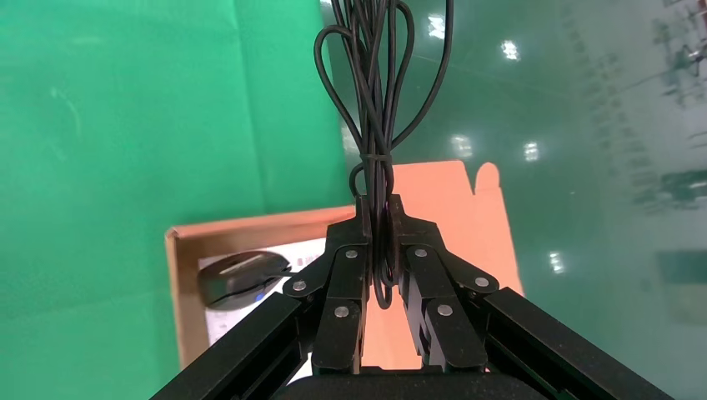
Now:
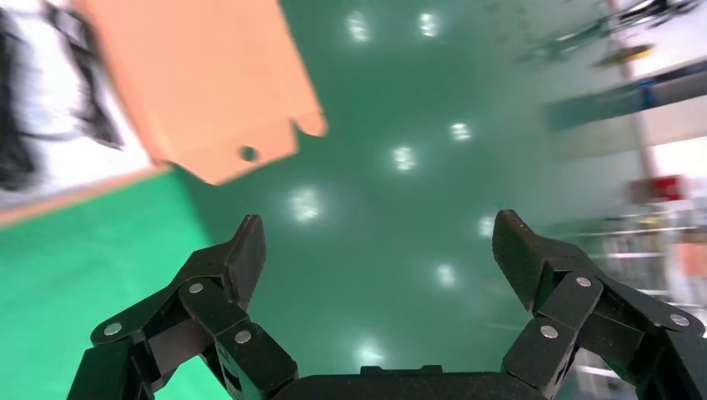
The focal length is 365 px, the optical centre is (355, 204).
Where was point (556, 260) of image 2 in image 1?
on the gripper
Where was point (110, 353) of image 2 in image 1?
on the gripper
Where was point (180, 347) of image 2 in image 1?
on the gripper
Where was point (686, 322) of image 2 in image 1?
on the gripper
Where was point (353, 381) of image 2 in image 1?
on the gripper
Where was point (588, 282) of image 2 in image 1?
on the gripper
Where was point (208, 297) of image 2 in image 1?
on the gripper
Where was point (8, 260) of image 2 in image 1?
out of view
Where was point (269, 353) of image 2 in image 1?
on the gripper
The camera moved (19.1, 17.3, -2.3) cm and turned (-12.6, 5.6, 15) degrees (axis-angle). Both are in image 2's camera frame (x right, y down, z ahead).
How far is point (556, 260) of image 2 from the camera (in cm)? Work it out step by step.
In image 1: it moves with the camera, so can't triangulate
Depth by eye ≈ 11.2 cm
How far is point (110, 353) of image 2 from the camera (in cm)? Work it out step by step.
In image 1: it moves with the camera, so can't triangulate
Depth by eye ≈ 7.9 cm
